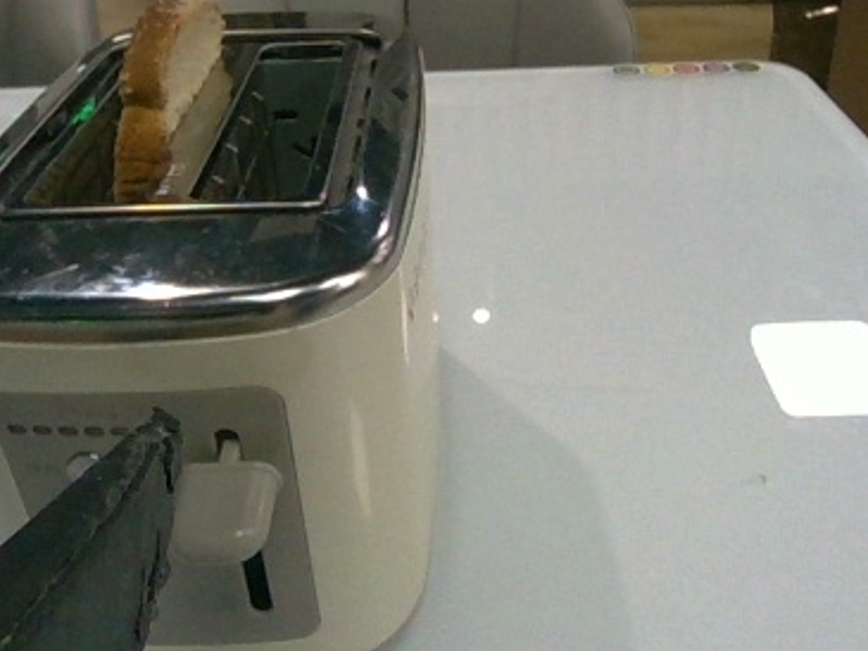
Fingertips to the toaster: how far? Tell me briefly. Around 16.3 cm to the toaster.
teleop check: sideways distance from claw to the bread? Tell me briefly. 10.5 cm to the left, roughly.
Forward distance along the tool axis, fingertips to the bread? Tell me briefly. That'd be 23.0 cm.
